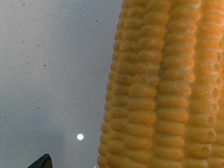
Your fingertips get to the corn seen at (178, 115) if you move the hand 6 mm right, 36 mm up and 19 mm back.
